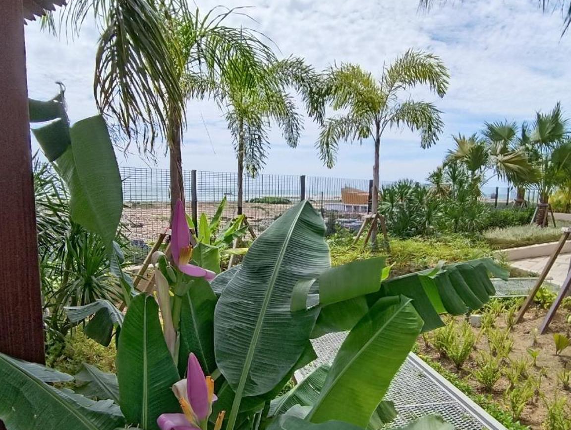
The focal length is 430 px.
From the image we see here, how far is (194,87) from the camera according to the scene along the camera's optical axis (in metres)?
4.80

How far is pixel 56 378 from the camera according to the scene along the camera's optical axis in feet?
3.28

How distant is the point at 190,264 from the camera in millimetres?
1195

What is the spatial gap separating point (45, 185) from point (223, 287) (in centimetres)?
270

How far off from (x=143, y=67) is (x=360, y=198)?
33.6 ft

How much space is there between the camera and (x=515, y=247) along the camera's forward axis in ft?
33.1

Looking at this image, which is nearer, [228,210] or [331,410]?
[331,410]

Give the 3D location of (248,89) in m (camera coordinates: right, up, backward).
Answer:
(-0.33, 1.10, -3.98)

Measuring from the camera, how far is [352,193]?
12.1 m

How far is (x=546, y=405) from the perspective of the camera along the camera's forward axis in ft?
8.13

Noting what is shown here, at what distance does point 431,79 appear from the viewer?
361 inches

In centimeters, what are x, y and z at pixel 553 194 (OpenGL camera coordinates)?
(1163, 81, -1836)

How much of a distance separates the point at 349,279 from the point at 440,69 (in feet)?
30.5

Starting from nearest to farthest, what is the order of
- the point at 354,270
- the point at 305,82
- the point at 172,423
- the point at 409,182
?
the point at 172,423 → the point at 354,270 → the point at 305,82 → the point at 409,182

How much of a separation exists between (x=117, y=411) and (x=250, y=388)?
1.12 feet

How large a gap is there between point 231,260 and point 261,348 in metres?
4.82

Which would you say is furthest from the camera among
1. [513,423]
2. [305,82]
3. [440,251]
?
[305,82]

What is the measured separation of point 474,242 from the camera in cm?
994

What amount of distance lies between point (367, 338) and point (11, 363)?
811 mm

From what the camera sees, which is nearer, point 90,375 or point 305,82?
point 90,375

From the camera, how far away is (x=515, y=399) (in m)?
2.61

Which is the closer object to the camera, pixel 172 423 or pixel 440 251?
pixel 172 423

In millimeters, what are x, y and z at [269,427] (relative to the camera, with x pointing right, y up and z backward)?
(-32, -433, -830)
